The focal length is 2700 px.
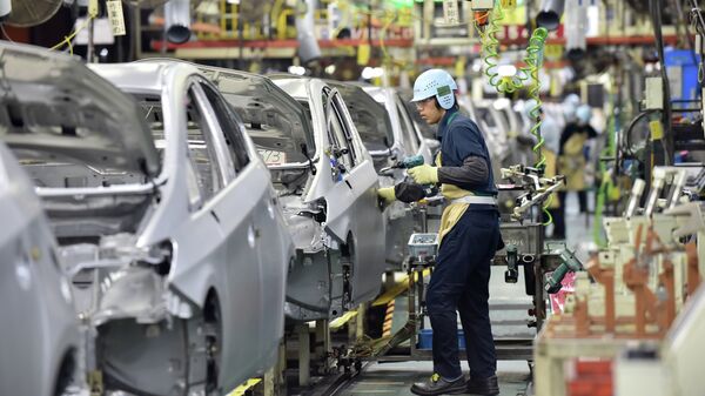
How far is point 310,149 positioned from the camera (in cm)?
1704

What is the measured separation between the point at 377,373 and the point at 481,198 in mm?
3066

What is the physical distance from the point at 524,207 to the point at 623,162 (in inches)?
386

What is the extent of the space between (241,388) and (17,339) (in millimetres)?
5825

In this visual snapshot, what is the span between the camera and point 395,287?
21.8m

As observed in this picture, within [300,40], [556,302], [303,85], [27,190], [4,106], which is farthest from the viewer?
[300,40]

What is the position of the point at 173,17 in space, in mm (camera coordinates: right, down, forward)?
(-1844, -1863, 27843)

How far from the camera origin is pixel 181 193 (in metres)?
11.2

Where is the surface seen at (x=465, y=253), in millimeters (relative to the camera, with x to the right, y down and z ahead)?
(649, 316, 15474)

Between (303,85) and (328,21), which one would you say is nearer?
(303,85)

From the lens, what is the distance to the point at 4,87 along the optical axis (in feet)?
36.5

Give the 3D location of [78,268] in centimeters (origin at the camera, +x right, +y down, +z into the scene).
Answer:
(-106, 27, 1049)

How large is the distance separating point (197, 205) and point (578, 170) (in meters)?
27.0

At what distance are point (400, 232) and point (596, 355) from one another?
10.7m

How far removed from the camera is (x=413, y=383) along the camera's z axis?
17.3 meters

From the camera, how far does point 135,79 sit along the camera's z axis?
12718mm

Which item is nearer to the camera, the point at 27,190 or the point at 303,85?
the point at 27,190

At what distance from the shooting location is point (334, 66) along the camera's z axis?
41635 millimetres

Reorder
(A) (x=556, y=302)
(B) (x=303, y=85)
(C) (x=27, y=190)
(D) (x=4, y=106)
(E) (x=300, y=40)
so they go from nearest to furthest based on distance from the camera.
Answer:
(C) (x=27, y=190) → (D) (x=4, y=106) → (A) (x=556, y=302) → (B) (x=303, y=85) → (E) (x=300, y=40)

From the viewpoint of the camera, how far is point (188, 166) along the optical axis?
11825 mm

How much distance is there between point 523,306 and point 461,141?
557 cm

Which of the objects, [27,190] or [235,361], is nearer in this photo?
[27,190]

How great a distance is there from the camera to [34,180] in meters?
14.3
